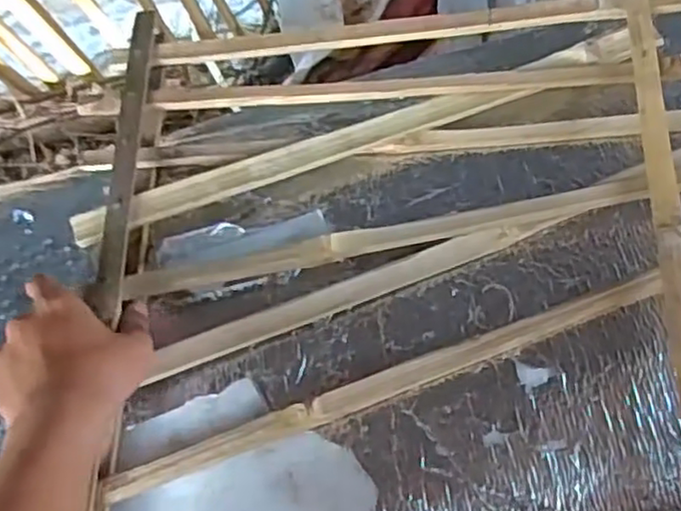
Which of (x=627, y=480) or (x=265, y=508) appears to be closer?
(x=627, y=480)

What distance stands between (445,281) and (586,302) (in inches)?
4.16

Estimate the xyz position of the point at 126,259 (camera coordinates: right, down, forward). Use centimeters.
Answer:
(-15.7, 0.5, 56.8)

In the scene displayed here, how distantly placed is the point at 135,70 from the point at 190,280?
0.20 m

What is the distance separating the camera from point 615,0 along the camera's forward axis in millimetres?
532

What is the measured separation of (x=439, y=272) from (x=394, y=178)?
0.302 ft

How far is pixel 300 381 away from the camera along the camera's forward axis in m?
0.50

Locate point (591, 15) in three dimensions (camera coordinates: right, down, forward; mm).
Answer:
(210, -201, 547)

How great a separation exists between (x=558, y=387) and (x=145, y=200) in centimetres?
34.8

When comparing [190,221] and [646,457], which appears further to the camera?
[190,221]

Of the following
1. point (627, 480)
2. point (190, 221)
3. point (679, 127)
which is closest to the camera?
point (627, 480)

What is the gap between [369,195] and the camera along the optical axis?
0.55m

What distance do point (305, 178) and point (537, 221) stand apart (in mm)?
193

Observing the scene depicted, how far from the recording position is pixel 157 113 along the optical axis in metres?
0.63

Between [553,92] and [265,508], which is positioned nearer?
[265,508]

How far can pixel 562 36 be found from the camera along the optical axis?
0.59 meters

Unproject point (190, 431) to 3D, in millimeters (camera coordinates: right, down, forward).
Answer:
(-100, 124, 504)

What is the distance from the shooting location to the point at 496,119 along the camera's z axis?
56.2 cm

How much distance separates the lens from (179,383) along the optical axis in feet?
1.71

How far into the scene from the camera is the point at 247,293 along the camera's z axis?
0.54 meters

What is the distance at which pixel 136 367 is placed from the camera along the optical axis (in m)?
0.48

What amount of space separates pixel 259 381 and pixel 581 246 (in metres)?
0.26

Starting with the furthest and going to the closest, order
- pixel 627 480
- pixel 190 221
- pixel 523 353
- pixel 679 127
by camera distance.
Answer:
pixel 190 221 → pixel 679 127 → pixel 523 353 → pixel 627 480
